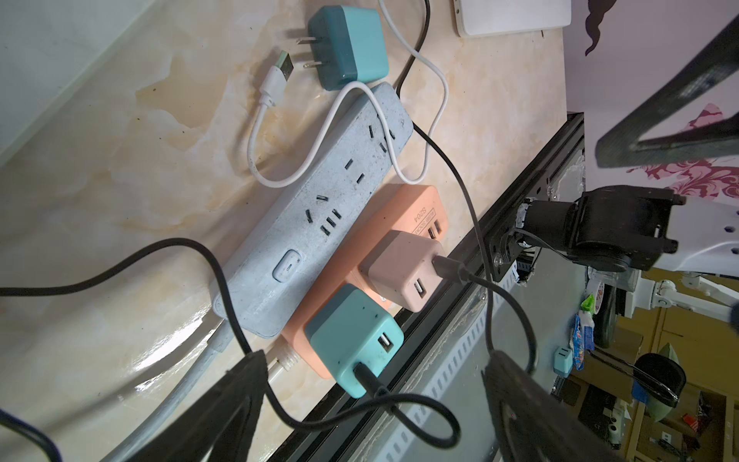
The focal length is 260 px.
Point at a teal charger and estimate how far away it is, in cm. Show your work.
Position in the image: (352, 332)
Edges: (320, 311), (384, 367)
Size in pixels = √((384 - 320)² + (367 - 311)²) = 85 px
Real size ≈ 4.8 cm
Distance from the camera = focal length × real size / size in pixels = 260 × 4.8 / 85 = 14.7 cm
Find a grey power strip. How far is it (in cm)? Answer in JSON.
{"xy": [275, 265], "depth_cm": 14.7}
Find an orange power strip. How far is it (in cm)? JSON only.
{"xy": [414, 212], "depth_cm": 21.0}
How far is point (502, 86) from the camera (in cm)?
33.1
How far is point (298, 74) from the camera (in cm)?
17.1
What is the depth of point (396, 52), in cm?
22.0
